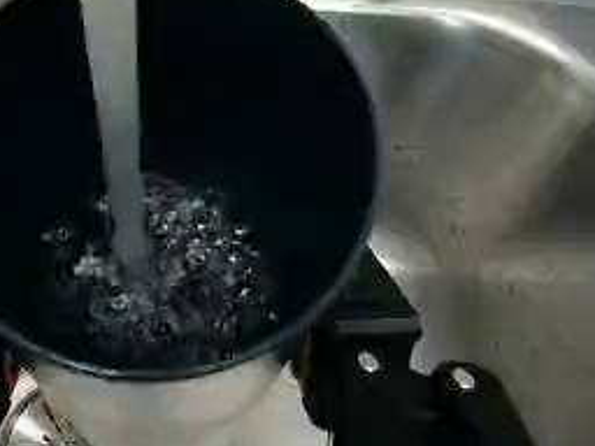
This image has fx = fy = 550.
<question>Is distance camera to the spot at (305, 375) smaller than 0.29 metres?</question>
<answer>yes</answer>
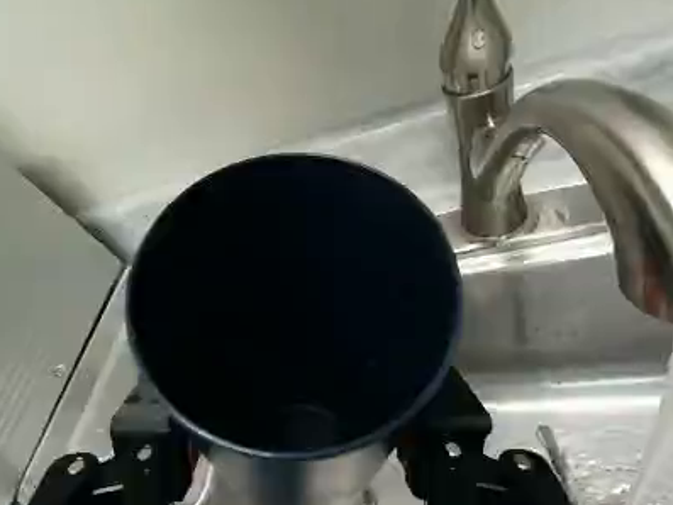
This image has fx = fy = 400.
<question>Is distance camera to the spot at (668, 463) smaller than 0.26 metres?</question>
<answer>no</answer>
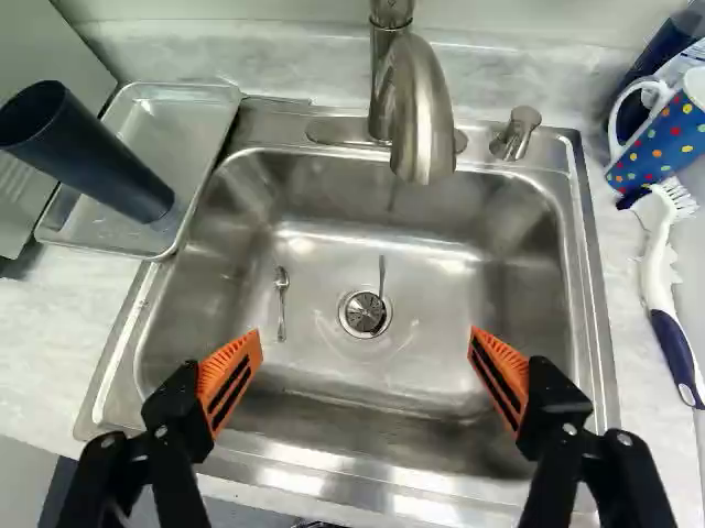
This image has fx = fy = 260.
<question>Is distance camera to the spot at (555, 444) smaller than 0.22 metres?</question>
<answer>yes</answer>
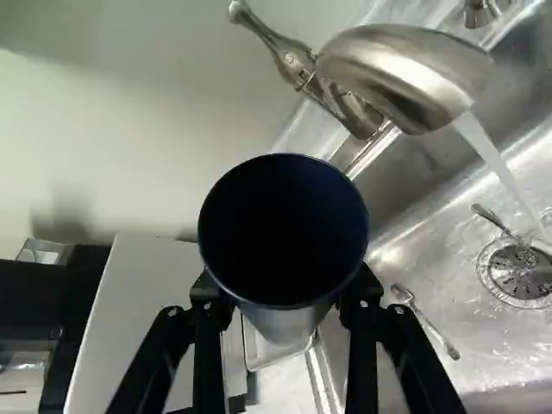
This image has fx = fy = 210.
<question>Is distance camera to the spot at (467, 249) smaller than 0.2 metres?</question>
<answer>no</answer>
